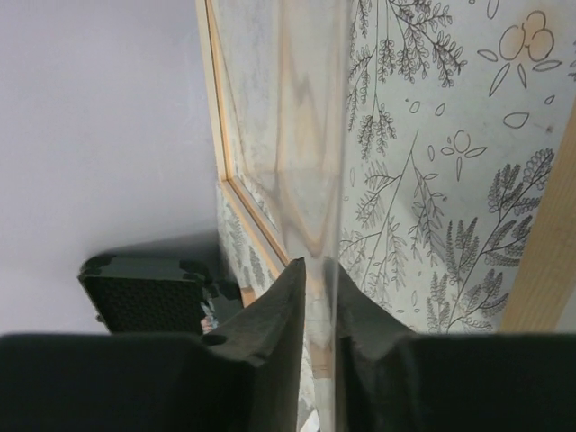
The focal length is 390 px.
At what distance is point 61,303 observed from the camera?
0.757 metres

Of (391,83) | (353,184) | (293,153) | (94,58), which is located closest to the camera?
(391,83)

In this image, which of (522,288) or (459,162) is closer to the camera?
(522,288)

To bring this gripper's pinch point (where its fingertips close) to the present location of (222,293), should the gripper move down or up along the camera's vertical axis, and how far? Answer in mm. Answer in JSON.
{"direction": "down", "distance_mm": 111}

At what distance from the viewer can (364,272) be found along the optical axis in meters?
0.233

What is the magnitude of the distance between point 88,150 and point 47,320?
42.1cm

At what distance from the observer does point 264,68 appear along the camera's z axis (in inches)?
12.49

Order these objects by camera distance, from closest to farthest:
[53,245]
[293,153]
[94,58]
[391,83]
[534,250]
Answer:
[534,250] < [391,83] < [293,153] < [94,58] < [53,245]

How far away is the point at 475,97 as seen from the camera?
0.128m

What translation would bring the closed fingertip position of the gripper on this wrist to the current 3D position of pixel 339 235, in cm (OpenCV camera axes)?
(2.4, -0.7, 10.4)

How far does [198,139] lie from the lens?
593 millimetres

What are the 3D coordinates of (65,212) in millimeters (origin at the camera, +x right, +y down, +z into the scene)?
(-331, -5, 604)

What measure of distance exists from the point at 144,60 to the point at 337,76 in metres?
0.351

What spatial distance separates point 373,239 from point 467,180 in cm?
8.2

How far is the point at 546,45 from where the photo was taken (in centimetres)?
10.1

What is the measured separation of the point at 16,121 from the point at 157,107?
159mm

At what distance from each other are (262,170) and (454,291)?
0.857 feet

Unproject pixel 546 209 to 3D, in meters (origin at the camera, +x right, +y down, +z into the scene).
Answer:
(0.072, -0.002, 0.103)

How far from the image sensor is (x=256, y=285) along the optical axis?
543 millimetres

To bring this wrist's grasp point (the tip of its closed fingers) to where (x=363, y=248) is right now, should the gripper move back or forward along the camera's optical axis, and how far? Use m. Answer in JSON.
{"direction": "forward", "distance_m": 0.079}

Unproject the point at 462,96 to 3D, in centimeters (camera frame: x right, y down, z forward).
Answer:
(6.2, -4.2, 13.3)

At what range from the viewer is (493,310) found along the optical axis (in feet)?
0.462

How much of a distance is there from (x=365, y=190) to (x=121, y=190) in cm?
49.9

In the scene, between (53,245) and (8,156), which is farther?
(53,245)

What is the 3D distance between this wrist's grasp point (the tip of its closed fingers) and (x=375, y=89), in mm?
91

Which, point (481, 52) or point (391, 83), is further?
point (391, 83)

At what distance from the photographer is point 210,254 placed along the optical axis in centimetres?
81.6
